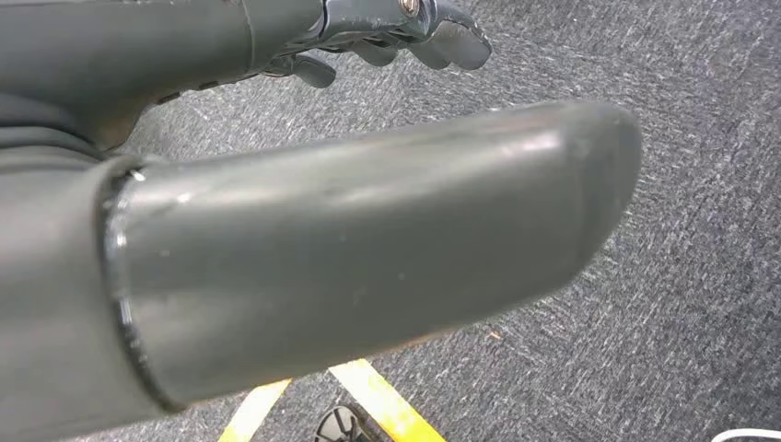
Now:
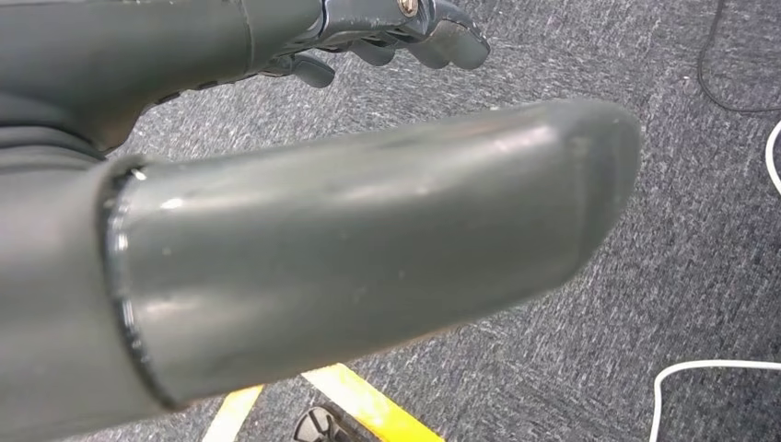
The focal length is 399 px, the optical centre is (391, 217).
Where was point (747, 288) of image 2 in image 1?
out of view
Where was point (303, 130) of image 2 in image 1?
[357, 127]
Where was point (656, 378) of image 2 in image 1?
[713, 439]
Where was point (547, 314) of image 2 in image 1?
[592, 348]
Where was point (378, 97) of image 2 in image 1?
[435, 100]
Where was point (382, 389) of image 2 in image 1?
[409, 398]
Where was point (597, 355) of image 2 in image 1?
[644, 402]
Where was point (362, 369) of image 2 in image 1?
[391, 375]
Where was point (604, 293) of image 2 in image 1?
[660, 334]
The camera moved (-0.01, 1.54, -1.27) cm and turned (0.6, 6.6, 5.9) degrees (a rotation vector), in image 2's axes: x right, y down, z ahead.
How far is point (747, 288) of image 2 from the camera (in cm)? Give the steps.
In image 1: out of view, so can't triangulate
Depth by eye ≈ 47.6 cm
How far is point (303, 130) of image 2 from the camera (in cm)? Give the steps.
In image 1: (357, 127)
Lens distortion: small
Corrected for the turn = (357, 127) rotated by (-0.6, -6.6, -5.9) degrees = (301, 136)
Shift in y = 136 − 130 = 6 px, too small to triangulate
Depth by eye ≈ 79.4 cm
